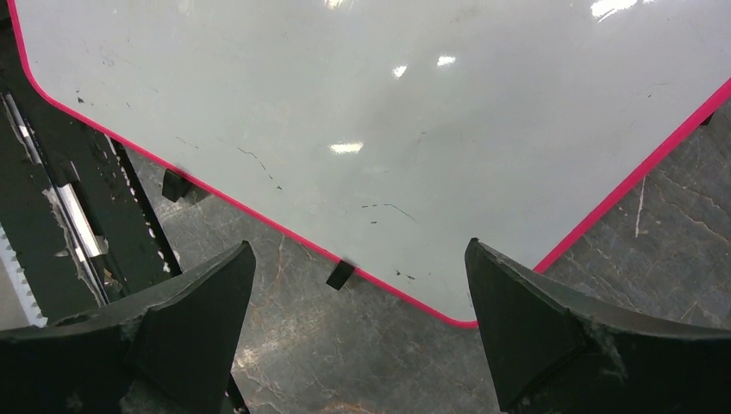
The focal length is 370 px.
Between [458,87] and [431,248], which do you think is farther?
[431,248]

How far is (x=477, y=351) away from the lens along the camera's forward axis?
318 mm

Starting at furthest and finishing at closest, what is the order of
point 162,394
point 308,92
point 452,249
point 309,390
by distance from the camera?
point 309,390, point 452,249, point 308,92, point 162,394

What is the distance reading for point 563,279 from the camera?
1.053 ft

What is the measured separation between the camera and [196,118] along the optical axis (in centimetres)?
26.7

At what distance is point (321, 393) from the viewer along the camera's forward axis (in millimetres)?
316

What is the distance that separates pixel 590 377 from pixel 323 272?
0.267 metres

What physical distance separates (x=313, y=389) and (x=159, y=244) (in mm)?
184

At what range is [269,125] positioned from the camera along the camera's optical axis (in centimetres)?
25.0

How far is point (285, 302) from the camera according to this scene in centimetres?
32.1

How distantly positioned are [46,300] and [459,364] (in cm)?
35.9

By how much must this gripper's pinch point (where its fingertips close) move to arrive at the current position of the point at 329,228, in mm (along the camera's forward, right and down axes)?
(132, -24, -2)

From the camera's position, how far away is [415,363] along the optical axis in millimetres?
317

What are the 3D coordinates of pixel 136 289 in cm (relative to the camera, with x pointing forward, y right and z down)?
(32.2, -19.7, 7.0)

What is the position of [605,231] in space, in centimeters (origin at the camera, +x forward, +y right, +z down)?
(32.4, 21.2, 2.0)

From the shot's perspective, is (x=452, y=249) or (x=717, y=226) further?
(x=717, y=226)

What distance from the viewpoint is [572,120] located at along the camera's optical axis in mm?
188

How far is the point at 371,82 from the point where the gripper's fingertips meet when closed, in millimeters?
108

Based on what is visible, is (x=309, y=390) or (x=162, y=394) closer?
(x=162, y=394)

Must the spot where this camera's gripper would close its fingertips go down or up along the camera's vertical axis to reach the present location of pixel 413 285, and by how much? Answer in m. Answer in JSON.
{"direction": "down", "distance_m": 0.042}

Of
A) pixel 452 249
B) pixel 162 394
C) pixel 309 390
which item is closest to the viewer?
pixel 162 394

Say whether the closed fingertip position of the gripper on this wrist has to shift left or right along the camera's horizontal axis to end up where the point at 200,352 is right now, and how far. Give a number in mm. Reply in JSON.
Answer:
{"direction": "left", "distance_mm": 42}

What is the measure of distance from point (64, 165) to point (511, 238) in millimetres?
377

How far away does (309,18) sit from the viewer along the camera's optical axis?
0.204 meters

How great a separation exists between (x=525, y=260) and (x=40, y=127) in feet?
1.370

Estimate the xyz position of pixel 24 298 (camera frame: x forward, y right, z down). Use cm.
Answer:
(31.9, -29.3, 7.8)

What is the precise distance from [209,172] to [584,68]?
0.256 meters
